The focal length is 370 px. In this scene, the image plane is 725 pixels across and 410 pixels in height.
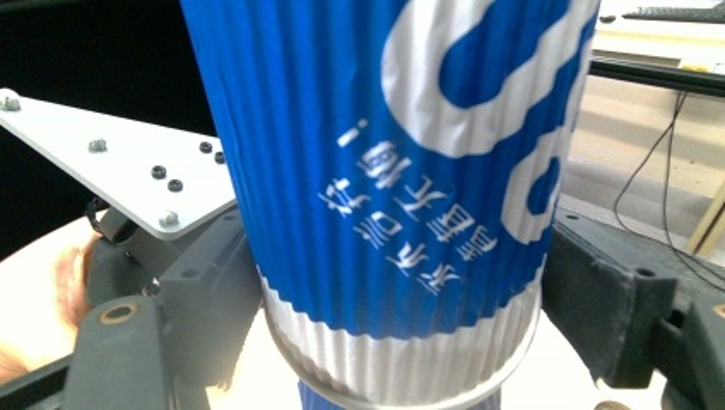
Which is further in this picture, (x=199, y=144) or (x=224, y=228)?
(x=199, y=144)

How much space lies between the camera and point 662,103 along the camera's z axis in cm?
120.9

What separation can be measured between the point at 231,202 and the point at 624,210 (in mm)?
1784

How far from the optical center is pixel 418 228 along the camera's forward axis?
0.175 feet

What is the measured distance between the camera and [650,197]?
1.409 metres

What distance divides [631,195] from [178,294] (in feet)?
5.826

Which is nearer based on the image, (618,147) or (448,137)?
(448,137)

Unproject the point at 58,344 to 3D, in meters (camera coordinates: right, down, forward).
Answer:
(-0.117, 0.054, 0.143)

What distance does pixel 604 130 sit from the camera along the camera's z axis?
4.544ft

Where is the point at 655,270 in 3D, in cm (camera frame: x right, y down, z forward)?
(5.4, 1.2, 6.7)

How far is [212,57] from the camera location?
51 millimetres

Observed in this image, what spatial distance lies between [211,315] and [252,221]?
0.72 inches

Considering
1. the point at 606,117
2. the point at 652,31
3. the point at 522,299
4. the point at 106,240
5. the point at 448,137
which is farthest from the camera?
the point at 606,117

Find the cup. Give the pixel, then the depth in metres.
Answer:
(402, 197), 0.051 metres

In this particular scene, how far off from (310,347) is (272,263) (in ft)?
0.061

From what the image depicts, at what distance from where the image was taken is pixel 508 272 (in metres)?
0.063

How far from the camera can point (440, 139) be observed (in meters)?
0.047

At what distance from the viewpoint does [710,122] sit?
115.6 centimetres
